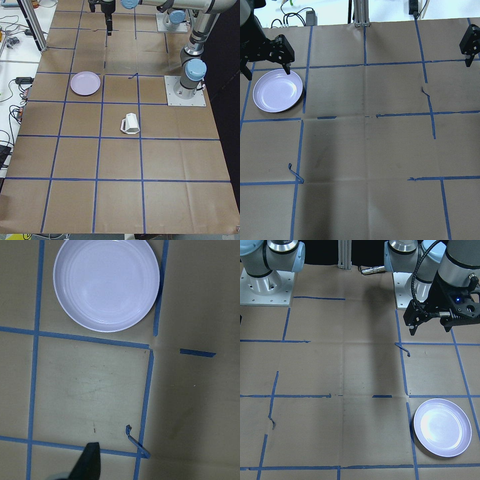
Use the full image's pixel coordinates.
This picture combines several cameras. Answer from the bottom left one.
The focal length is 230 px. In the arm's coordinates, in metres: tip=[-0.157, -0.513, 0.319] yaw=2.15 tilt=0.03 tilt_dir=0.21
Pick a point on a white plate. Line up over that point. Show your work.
White plate: at (106, 284)
Where the gripper would land: (162, 367)
Gap right in the picture ≈ -0.108 m
Gap up in the picture ≈ 0.167 m
Picture right, in the arm's axes = (cos(yaw), sin(yaw)) = (cos(2.15), sin(2.15)) = (-0.547, 0.837)
Picture up, in the arm's axes = (-sin(yaw), cos(yaw)) = (-0.837, -0.547)
Move = gap right × picture right + gap up × picture up = -0.108 × (-0.547, 0.837) + 0.167 × (-0.837, -0.547) = (-0.081, -0.182) m
Goal = tip + move = (-0.157, -0.513) + (-0.081, -0.182) = (-0.238, -0.695) m
Length of the move = √((-0.081)² + (-0.182)²) = 0.199 m
Lined up to begin with (within 0.02 m)? 0.199 ≥ 0.02, so no
